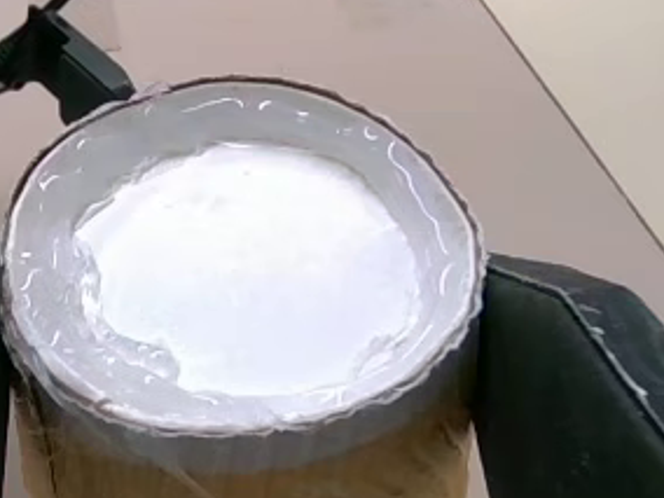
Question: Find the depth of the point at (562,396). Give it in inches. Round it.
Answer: The camera is 3in from the point at (562,396).

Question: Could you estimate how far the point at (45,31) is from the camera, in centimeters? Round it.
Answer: I'd say 27cm.

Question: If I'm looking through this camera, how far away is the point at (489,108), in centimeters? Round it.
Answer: It's about 50cm away.

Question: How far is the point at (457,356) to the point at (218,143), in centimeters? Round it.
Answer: 4cm

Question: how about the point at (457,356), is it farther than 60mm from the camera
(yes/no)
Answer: Yes

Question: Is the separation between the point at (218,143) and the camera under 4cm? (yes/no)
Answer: No

